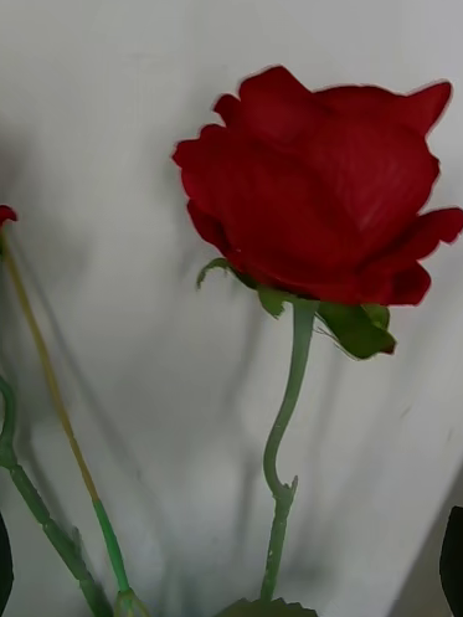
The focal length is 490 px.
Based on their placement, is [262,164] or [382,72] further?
[382,72]

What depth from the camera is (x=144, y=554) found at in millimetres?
224

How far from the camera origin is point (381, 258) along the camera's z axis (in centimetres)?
13.7

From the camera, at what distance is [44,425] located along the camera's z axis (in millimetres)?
209

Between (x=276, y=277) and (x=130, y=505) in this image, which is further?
(x=130, y=505)

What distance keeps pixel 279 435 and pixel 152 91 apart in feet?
0.485

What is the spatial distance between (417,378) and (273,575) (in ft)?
0.365

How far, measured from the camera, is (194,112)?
0.179m

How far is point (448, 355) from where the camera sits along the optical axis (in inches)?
7.99

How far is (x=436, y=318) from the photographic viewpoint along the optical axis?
0.199 meters

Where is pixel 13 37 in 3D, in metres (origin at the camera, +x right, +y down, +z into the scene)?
(-0.081, -0.100, 0.172)

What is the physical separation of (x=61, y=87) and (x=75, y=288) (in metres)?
0.077

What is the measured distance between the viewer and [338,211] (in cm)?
12.7

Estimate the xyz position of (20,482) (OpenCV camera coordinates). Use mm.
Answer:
(-93, 77, 215)

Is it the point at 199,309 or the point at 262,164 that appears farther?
the point at 199,309

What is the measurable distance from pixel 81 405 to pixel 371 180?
0.148 meters

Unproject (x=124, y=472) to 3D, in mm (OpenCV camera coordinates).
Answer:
(-47, 71, 214)

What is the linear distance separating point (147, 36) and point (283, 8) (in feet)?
0.166

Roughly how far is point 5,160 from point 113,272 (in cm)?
6.0

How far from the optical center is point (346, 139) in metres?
0.123

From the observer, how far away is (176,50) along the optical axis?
174mm
